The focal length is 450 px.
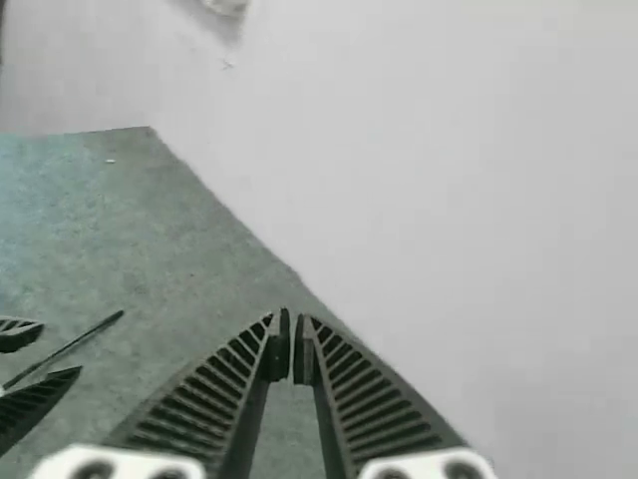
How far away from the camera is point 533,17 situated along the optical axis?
38.3cm

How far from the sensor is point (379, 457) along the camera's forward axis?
8.1cm

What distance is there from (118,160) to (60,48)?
0.413 metres

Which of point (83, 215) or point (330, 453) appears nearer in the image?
point (330, 453)

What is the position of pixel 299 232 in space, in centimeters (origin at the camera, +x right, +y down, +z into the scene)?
(-4.0, -1.1, 61.3)

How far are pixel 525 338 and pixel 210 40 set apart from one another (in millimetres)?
555

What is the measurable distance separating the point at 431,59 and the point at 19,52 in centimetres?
102.0

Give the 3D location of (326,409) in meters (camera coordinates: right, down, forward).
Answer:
(-0.001, 0.037, 0.098)

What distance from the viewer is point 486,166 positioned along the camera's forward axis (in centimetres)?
43.7

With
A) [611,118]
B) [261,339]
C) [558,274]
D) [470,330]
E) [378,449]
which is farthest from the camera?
[470,330]

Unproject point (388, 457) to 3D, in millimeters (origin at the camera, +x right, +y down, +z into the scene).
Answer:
(10, 39, 80)

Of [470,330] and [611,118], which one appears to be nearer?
[611,118]

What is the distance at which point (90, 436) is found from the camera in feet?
1.254

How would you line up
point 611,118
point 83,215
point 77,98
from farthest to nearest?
point 77,98 → point 83,215 → point 611,118

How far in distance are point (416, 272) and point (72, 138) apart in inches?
21.15

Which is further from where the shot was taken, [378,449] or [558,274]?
[558,274]

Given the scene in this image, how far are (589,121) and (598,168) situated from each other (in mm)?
40

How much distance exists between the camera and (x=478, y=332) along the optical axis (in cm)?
48.8

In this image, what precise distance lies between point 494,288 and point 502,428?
16.4 centimetres

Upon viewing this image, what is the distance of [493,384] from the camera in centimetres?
49.4

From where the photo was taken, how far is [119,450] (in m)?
0.070

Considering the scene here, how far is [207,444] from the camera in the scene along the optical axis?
0.078 meters

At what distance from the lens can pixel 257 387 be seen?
0.101m
